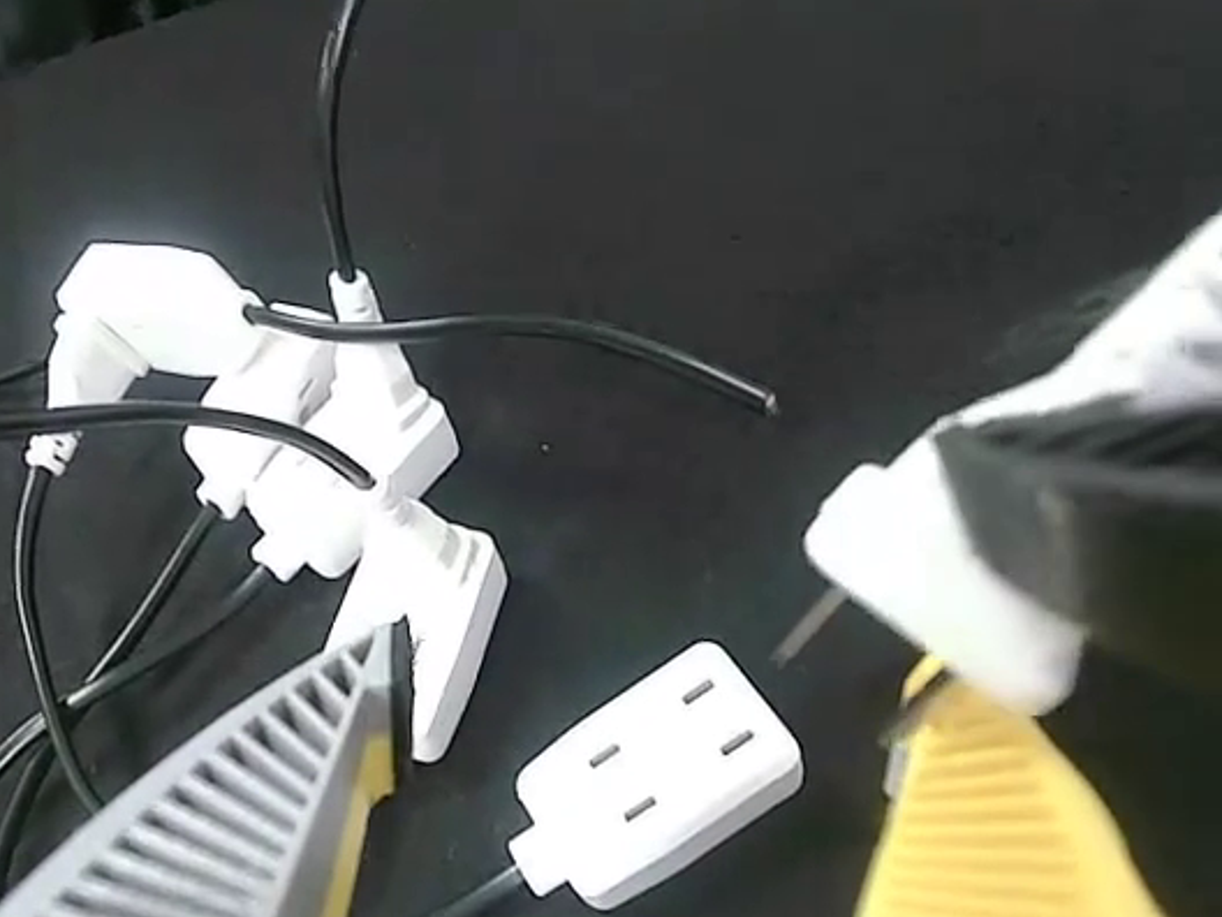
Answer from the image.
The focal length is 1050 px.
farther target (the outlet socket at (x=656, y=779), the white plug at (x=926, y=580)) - The outlet socket.
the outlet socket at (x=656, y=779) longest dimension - 5.8 cm.
